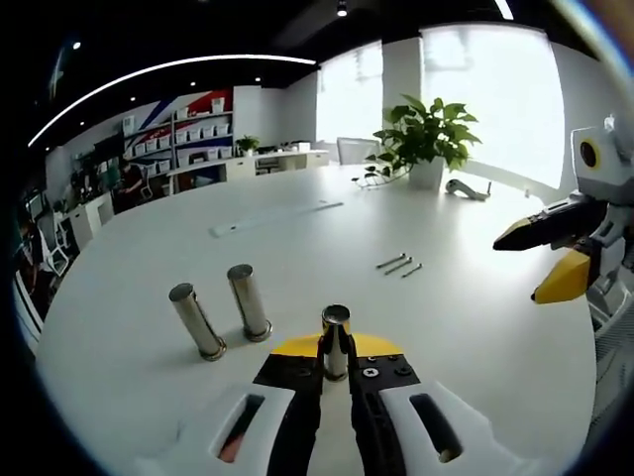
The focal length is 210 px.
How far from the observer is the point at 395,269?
251 millimetres

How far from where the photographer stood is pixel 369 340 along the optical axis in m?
0.10

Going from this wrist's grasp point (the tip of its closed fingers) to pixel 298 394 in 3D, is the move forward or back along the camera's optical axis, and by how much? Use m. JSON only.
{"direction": "back", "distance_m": 0.059}

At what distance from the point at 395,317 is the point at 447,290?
8.1cm

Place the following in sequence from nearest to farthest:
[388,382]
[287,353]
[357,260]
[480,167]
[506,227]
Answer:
[388,382]
[287,353]
[357,260]
[506,227]
[480,167]

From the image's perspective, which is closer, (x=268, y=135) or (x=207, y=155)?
(x=207, y=155)

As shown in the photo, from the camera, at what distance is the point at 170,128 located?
309.5 centimetres

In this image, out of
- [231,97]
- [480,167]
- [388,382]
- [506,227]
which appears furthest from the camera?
[231,97]

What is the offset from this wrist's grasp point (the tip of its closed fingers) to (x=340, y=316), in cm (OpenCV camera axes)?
(0.1, -2.2, -1.6)

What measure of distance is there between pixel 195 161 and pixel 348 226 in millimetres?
4942

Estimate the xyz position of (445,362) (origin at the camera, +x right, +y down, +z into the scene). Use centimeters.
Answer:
(9.1, 9.6, 13.0)

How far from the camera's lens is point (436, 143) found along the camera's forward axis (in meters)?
0.55

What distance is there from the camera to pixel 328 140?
3.83 metres

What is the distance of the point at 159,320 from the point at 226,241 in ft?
0.59

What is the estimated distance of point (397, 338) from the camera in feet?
0.52

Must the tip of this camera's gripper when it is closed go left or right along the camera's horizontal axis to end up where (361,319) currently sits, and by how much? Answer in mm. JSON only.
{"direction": "right", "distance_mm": 23}

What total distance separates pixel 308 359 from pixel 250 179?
87.6cm

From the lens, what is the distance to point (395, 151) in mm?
639

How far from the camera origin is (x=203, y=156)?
3.84m

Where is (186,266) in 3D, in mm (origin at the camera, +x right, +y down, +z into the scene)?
(-205, 33, 246)

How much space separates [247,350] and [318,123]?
4.59 m

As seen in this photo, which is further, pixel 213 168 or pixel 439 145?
pixel 213 168

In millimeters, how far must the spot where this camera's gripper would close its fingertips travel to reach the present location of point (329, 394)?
44

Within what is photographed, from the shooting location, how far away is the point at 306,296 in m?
0.21

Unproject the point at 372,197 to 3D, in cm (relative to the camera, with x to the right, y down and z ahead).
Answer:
(11.1, -12.0, 54.6)

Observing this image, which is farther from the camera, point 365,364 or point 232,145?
point 232,145

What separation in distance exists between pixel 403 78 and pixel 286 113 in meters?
3.61
